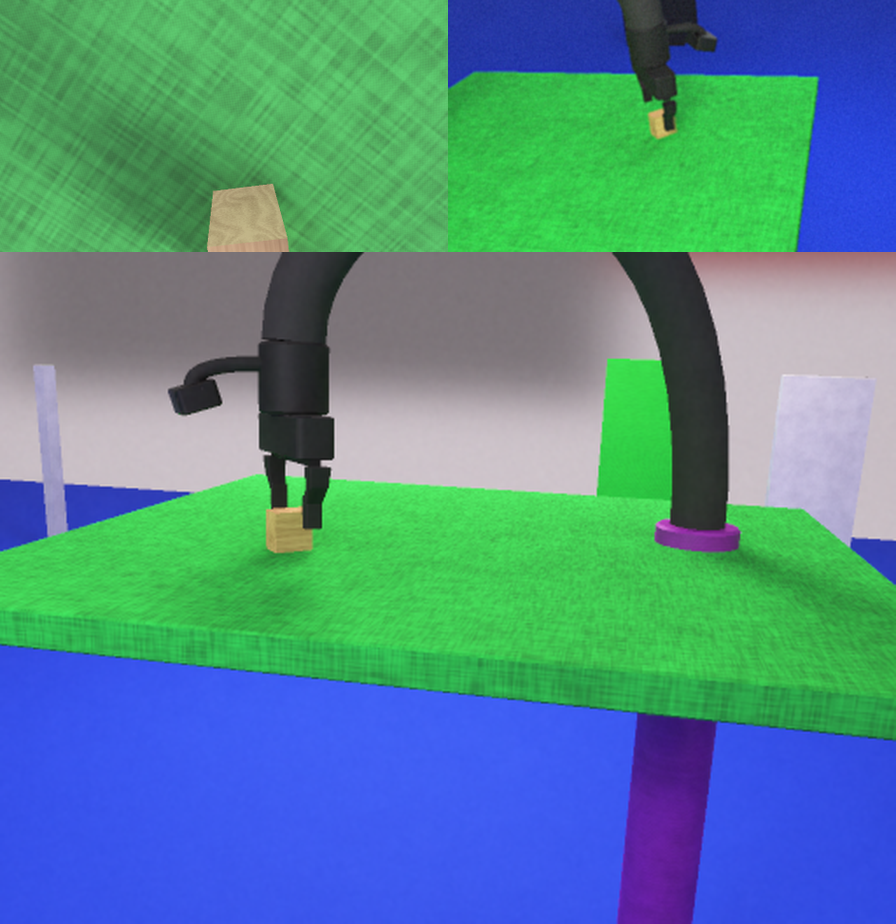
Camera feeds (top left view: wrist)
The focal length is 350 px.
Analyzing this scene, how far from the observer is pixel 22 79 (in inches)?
5.27

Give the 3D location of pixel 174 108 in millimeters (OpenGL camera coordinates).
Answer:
(-19, 7, -136)

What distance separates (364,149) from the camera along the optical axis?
139mm

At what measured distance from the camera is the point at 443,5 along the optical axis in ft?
0.406

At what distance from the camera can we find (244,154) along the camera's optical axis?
0.460 ft

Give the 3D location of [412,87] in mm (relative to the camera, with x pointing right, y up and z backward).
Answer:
(71, 14, -132)

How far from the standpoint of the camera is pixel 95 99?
0.444 ft

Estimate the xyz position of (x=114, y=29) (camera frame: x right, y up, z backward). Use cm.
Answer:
(-4.0, 3.5, -12.8)

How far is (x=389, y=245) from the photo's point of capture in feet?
0.493

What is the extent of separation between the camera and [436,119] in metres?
0.135

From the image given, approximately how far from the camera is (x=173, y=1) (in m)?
0.125

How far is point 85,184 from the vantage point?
14.5 centimetres

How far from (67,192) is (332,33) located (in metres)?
0.123

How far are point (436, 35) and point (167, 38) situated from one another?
0.097 metres
